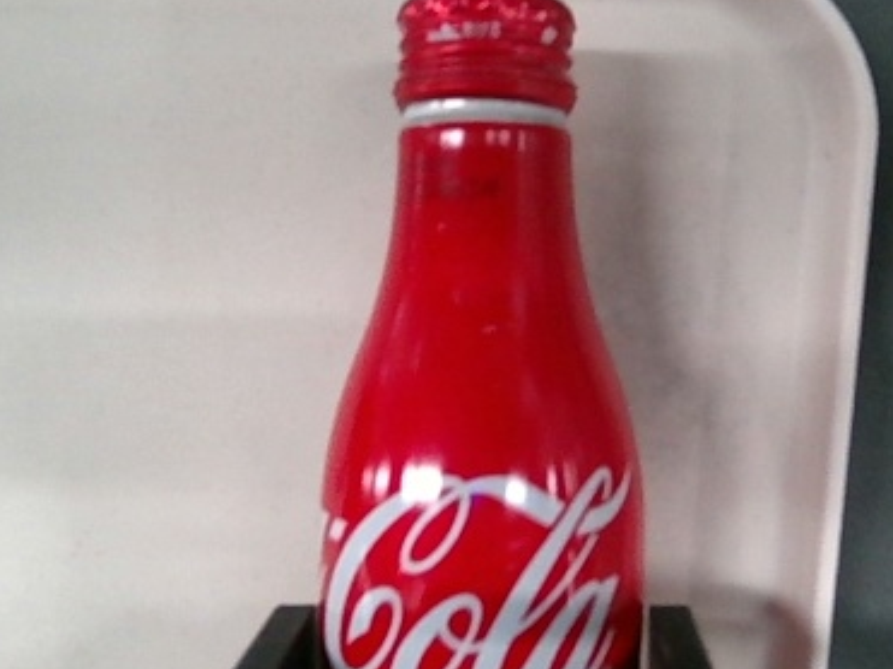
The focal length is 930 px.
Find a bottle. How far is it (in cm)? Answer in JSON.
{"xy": [482, 451], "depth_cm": 13.0}
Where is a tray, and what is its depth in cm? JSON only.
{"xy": [58, 232], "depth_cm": 19.2}
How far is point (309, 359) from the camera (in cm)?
18.6
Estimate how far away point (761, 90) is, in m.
0.171
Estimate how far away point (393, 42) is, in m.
0.181
